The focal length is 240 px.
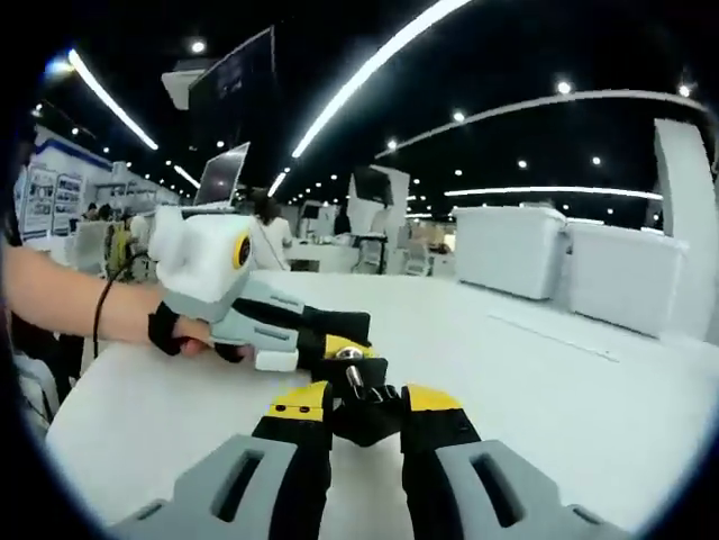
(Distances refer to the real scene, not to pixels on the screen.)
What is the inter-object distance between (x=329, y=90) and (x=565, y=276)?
10.399 feet

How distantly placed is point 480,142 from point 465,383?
4.210m

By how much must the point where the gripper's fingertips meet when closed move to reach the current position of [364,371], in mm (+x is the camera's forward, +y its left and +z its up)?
(17, 14, -10)

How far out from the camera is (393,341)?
0.287 meters

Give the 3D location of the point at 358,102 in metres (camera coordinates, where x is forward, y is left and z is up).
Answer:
(2.762, 0.148, 2.395)

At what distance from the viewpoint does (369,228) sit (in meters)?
2.293

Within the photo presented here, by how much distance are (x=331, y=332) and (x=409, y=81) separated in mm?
3142

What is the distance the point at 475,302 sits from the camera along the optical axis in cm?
54.5

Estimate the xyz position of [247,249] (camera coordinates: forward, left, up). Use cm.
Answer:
(15.9, 9.0, 1.7)

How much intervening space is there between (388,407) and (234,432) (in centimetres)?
9.1

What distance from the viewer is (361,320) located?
0.664 ft

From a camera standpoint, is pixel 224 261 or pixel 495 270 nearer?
pixel 224 261

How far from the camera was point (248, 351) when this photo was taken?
0.154 meters

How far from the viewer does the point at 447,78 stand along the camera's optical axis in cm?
198.5

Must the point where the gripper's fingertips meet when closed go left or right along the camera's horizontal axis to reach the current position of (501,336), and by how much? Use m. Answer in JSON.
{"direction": "right", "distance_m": 0.193}

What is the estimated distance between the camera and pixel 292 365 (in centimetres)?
15.7

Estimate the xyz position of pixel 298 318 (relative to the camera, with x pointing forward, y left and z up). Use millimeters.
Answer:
(190, 59, -40)

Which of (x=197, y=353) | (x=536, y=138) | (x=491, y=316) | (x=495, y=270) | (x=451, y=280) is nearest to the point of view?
(x=197, y=353)

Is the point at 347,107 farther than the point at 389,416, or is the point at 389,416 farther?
the point at 347,107

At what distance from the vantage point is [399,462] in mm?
99

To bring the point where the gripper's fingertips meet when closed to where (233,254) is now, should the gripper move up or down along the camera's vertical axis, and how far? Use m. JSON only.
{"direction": "up", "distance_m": 0.067}

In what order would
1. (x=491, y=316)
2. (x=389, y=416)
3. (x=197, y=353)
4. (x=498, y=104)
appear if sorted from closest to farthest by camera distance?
(x=389, y=416), (x=197, y=353), (x=491, y=316), (x=498, y=104)

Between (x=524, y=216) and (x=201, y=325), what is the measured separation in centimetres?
76.5

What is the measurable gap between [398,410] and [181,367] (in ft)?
0.560

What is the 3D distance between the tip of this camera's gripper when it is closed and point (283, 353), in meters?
0.076

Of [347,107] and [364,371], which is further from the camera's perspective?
[347,107]

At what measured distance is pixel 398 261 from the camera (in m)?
3.123
